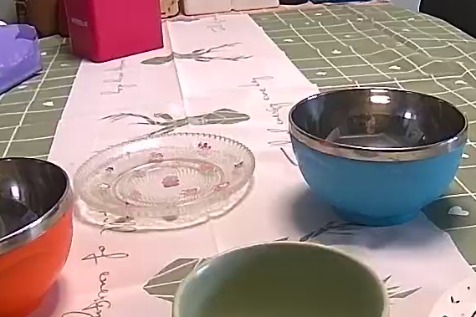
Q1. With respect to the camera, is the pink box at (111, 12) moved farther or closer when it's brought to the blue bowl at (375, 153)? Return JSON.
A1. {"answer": "closer"}

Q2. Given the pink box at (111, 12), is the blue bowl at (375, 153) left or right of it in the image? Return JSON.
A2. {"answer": "right"}

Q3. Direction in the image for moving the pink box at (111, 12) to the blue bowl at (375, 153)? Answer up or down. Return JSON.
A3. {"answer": "down"}

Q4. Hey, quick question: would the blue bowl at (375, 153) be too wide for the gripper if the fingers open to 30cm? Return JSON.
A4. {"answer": false}

